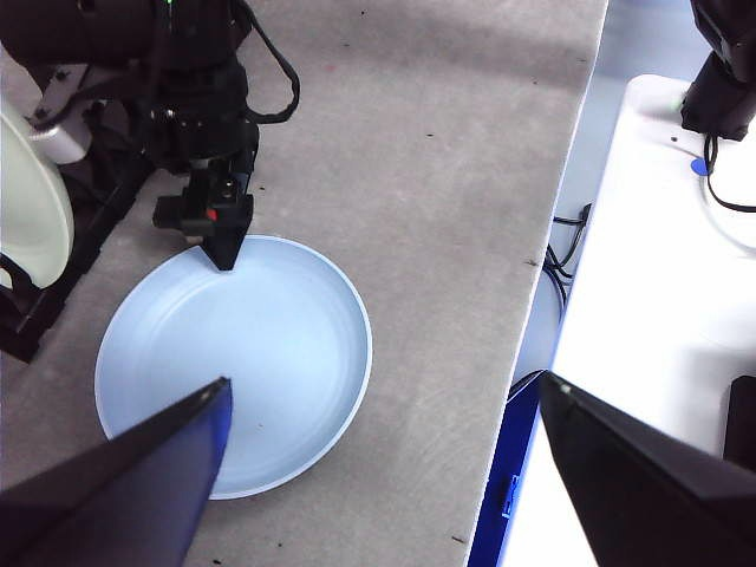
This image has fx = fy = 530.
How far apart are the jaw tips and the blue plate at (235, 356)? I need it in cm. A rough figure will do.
Approx. 30 centimeters

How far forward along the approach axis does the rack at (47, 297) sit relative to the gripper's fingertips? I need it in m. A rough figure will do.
Approx. 0.28 meters

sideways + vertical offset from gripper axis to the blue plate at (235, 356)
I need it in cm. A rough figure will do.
12 centimeters to the left and 12 centimeters down

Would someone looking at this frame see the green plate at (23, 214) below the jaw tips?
No

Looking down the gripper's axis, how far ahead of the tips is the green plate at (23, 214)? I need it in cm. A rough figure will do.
Approx. 28 centimeters

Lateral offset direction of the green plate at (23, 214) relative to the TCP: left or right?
Left

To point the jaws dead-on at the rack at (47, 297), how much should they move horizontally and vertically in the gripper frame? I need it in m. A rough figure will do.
0.27 meters to the left and 0.09 meters down

